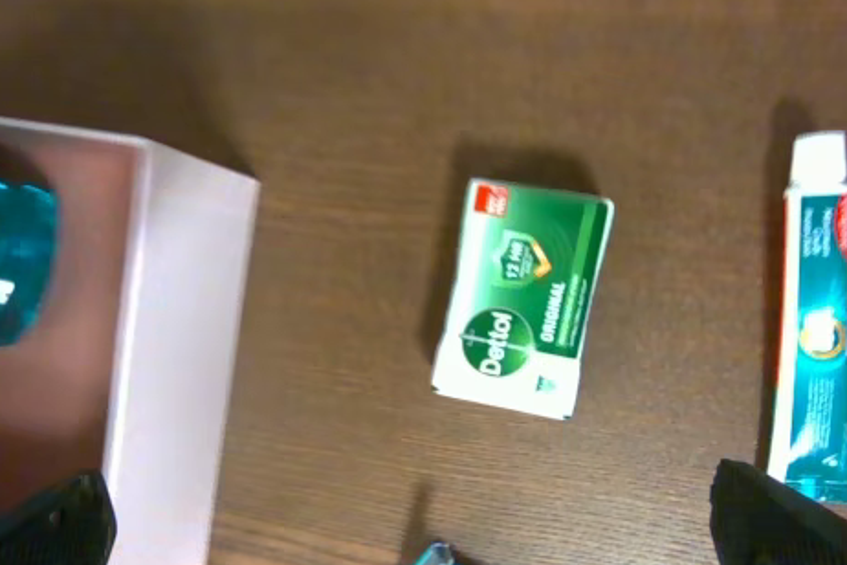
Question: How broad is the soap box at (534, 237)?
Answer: 2.1 inches

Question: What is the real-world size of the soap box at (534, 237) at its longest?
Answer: 3.4 inches

